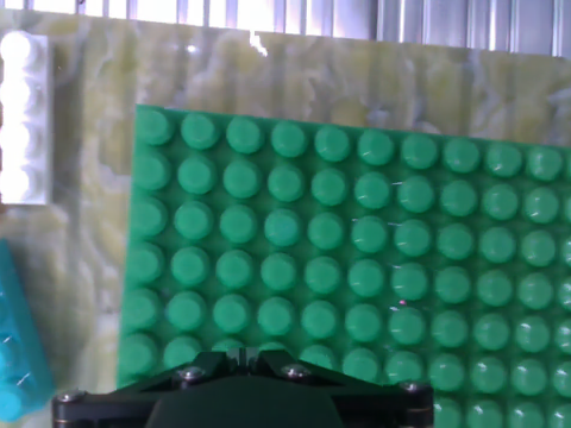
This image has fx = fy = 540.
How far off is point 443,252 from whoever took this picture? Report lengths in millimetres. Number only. 398
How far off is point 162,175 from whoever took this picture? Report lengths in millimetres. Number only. 363
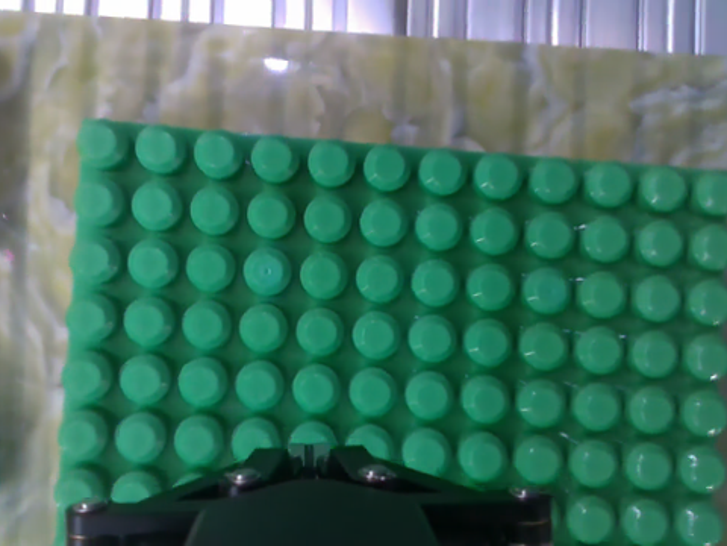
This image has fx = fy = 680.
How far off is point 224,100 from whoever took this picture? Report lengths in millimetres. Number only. 438
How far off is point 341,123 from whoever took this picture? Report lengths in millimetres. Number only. 447
